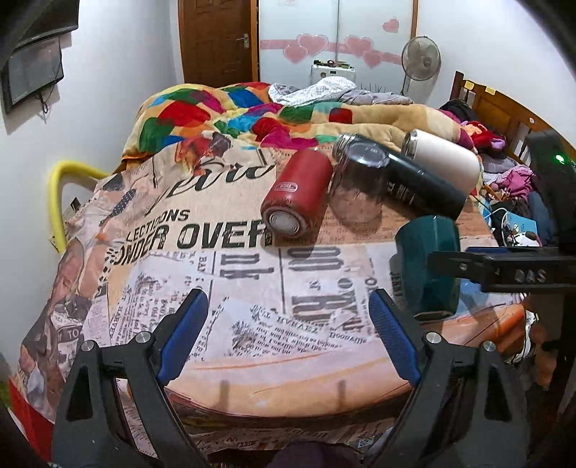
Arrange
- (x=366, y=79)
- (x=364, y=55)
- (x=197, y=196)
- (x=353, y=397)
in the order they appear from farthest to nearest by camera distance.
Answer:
1. (x=366, y=79)
2. (x=364, y=55)
3. (x=197, y=196)
4. (x=353, y=397)

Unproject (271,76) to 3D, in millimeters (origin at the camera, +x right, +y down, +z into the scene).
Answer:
(-163, -1433, 1669)

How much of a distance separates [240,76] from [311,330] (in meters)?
2.743

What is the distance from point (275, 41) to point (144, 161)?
5.671 feet

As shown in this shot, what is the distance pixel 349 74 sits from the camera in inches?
54.86

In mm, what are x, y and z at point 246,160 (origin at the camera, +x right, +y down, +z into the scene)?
(-98, -164, 488)

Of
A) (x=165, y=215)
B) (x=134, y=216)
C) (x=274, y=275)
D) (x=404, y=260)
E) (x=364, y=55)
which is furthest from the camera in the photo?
(x=364, y=55)

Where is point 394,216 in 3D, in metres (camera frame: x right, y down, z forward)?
(0.141, -0.021, 0.274)

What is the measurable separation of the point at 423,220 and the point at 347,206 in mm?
99

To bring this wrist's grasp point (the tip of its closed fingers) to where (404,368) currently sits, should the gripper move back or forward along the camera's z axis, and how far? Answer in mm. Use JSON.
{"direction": "back", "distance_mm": 66}

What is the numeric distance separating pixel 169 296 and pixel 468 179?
17.62 inches

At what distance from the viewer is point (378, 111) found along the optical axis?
62.6cm

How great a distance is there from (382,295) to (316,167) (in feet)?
0.589

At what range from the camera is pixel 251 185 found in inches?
12.45

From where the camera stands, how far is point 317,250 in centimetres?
24.1

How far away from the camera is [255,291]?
211 millimetres

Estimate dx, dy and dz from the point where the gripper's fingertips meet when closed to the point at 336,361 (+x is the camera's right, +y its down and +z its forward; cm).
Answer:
(4.2, 7.7, 3.5)

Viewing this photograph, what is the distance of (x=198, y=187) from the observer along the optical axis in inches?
12.67

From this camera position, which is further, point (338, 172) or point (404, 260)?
point (338, 172)

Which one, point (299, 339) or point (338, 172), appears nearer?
point (299, 339)

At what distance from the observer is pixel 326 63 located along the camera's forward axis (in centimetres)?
143.3

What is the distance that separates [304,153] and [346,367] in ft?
0.776

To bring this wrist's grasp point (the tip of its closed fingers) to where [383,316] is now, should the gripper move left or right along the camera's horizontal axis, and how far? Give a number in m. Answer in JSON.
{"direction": "right", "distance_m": 0.045}

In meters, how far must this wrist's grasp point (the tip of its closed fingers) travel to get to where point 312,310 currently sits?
0.080

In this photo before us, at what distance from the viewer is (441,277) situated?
0.149 m

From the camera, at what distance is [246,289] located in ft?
0.696

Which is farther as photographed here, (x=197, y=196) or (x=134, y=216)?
(x=134, y=216)
